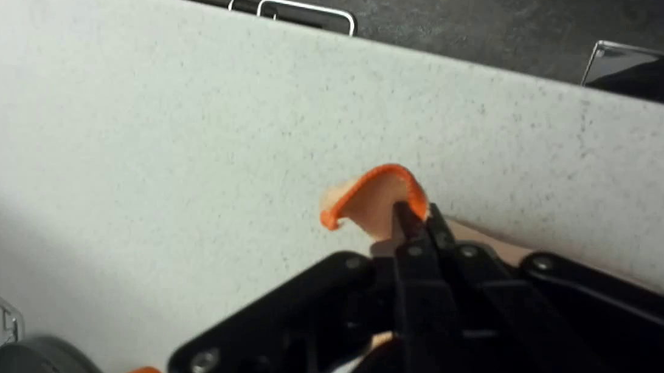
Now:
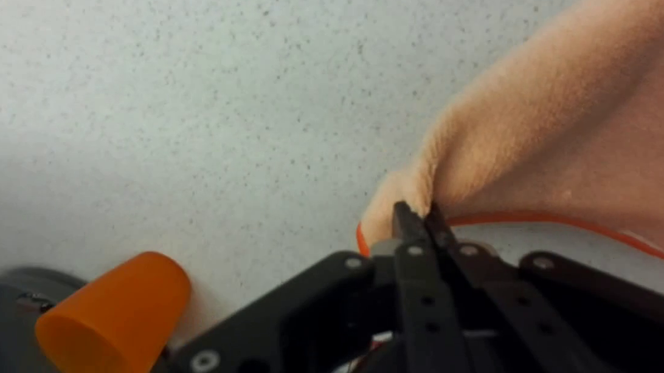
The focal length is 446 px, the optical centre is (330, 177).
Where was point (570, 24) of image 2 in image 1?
hidden
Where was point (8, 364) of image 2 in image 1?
out of view
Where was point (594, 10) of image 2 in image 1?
hidden
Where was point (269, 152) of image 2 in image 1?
hidden
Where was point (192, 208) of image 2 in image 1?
hidden
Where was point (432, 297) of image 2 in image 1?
on the gripper
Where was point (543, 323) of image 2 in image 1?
on the gripper
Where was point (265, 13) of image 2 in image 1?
[281, 258]
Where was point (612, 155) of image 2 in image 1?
out of view
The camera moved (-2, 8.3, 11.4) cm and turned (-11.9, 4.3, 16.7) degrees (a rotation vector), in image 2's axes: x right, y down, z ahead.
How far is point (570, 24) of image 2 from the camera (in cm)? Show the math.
In image 1: hidden, so can't triangulate
Depth by eye ~ 17.3 cm
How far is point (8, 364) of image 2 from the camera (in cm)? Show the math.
In image 1: out of view, so can't triangulate
Depth by eye ~ 44.9 cm
